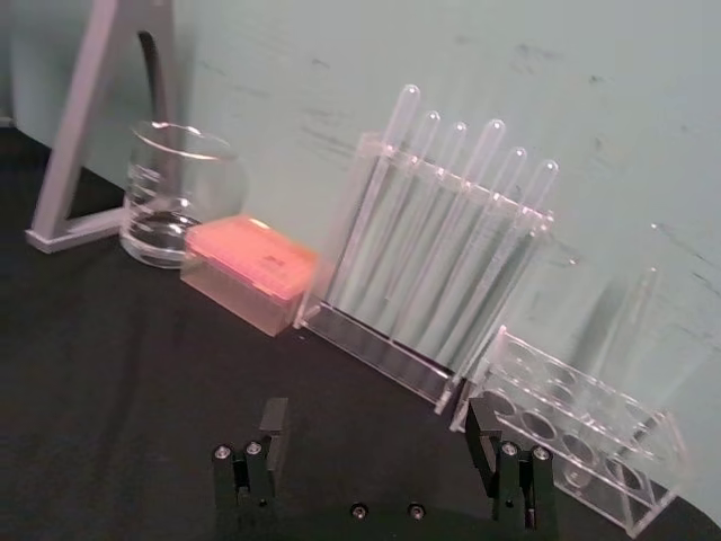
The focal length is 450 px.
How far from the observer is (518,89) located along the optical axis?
34.4 cm

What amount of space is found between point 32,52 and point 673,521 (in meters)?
0.819

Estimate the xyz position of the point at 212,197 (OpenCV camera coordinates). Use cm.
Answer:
(-13.4, -6.7, 40.7)

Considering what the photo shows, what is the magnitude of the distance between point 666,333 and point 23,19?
2.456 ft

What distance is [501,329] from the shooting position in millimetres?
392

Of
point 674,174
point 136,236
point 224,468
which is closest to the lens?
point 224,468

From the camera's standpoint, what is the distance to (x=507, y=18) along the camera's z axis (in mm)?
332

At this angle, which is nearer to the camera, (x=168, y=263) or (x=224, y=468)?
(x=224, y=468)

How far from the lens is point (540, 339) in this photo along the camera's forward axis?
40.0cm

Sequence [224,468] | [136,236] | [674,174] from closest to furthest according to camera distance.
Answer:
[224,468] → [674,174] → [136,236]

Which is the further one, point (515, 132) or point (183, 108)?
point (183, 108)

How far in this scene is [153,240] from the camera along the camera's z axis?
40.4 centimetres

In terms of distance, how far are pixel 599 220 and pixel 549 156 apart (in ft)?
0.214

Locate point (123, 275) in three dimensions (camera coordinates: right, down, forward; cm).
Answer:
(-20.7, 0.4, 38.9)

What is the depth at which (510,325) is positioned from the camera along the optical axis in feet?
1.324

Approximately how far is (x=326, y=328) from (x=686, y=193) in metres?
0.310

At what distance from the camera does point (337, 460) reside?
0.977 feet

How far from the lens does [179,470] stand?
253 mm

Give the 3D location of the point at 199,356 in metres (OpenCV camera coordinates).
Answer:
(-0.120, 0.066, 0.337)

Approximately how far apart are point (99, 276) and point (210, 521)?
0.782ft

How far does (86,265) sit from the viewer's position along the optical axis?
0.383m

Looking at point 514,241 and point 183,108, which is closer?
point 514,241

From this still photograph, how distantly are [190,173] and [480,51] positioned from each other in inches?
10.12
